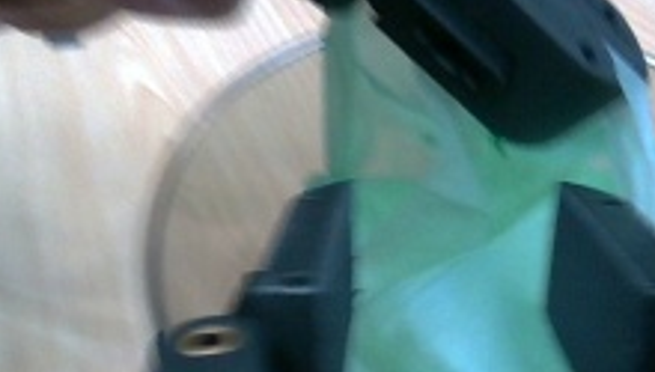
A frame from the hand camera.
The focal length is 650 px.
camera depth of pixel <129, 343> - 30.6 cm
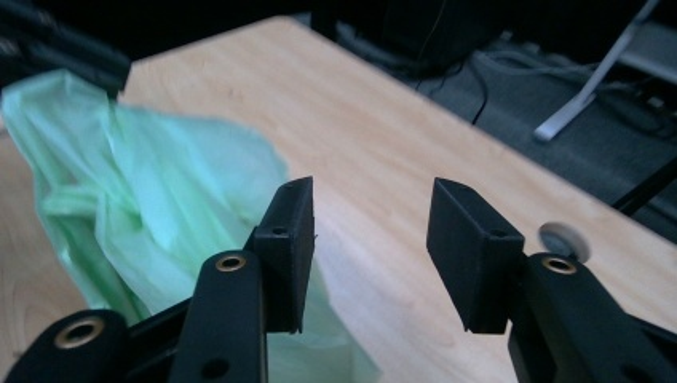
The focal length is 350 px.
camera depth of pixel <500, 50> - 185.4 cm
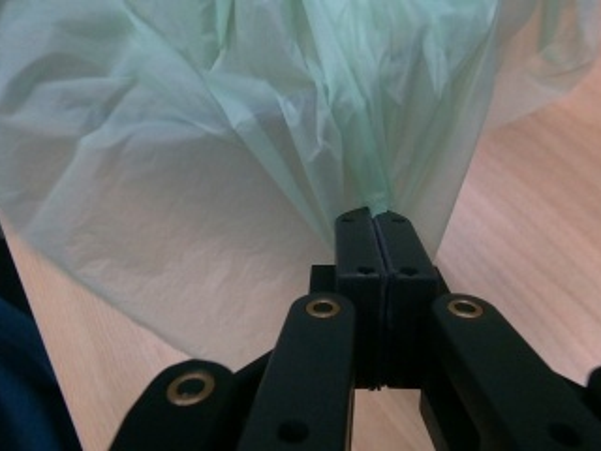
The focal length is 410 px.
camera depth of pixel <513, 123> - 25.1 cm
